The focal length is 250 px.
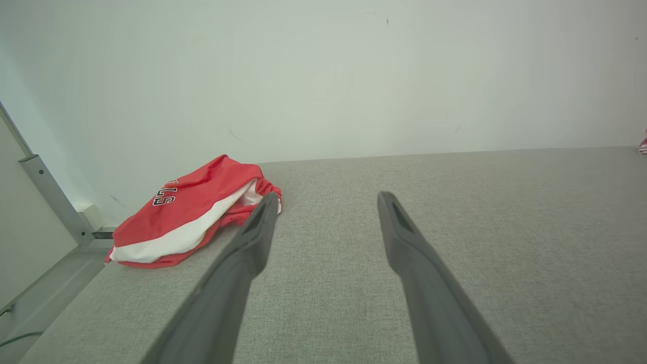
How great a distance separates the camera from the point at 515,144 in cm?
63.0

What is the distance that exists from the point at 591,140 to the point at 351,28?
2.217 feet

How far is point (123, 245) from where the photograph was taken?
0.890 feet

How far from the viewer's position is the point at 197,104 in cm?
63.8

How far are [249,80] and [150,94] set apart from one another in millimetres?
269

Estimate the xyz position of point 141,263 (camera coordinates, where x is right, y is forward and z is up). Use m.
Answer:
(-0.218, 0.286, -0.098)

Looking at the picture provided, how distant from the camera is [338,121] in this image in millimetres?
634

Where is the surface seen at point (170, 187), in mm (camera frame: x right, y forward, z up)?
(-202, 322, -7)

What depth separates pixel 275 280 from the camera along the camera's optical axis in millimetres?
245

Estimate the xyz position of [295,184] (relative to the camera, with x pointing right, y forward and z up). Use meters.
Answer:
(-0.047, 0.406, -0.005)

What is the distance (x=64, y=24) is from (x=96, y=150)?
1.076 feet

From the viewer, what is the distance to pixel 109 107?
2.148 feet

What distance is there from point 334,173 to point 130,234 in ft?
0.96

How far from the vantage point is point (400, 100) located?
0.60 metres

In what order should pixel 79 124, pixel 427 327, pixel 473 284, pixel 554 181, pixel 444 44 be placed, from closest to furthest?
pixel 427 327 → pixel 473 284 → pixel 554 181 → pixel 444 44 → pixel 79 124

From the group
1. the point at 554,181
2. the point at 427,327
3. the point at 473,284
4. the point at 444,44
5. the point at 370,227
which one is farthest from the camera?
the point at 444,44

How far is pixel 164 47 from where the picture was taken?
0.58m

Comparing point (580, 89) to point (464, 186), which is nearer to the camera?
point (464, 186)

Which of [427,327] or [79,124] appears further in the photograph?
[79,124]

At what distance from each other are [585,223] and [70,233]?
1.19 m

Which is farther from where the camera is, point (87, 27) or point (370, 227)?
point (87, 27)

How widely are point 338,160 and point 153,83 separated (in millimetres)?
519

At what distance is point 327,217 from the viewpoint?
0.32 metres
